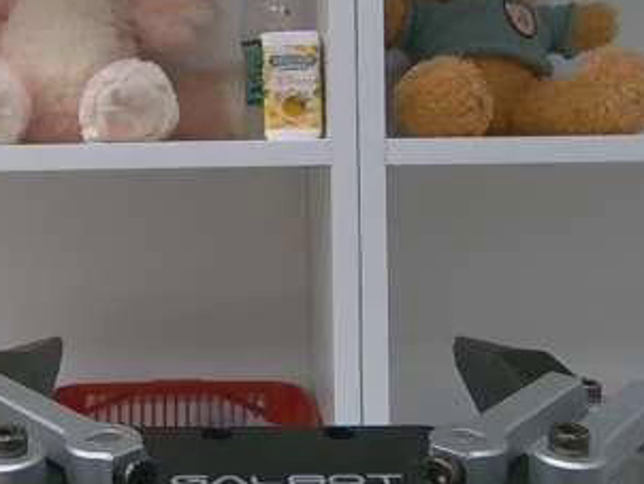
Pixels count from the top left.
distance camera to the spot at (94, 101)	587 millimetres
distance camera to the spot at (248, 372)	836 millimetres
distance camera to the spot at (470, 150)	592 millimetres
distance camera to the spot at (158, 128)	602 millimetres
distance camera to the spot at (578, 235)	854 millimetres
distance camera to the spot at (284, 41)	603 millimetres
